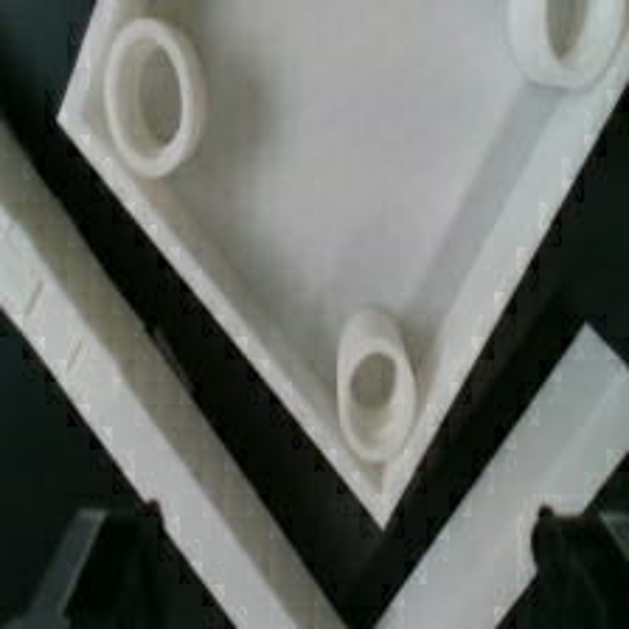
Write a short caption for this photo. A white tray-like part with round hollow posts in its corners lies on a dark surface between two white bars.
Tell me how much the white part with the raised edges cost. I can't tell what it cost from a photo.
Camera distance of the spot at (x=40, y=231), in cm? 18.6 centimetres
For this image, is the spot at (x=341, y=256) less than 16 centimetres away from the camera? No
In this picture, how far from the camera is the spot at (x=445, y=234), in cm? 20.3 centimetres
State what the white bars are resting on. The white bars are resting on a dark surface.
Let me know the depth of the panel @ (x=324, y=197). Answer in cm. 19.9 centimetres
